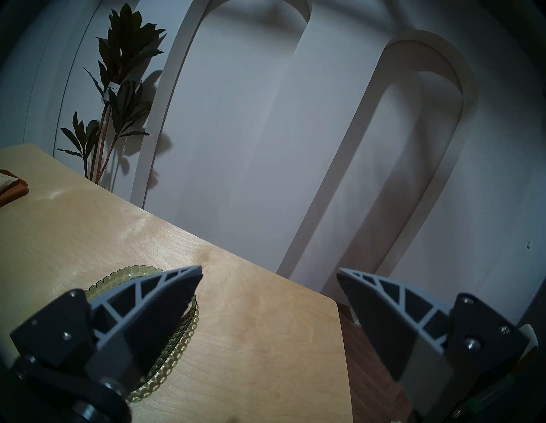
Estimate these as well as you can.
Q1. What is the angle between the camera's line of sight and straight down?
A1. 72 degrees

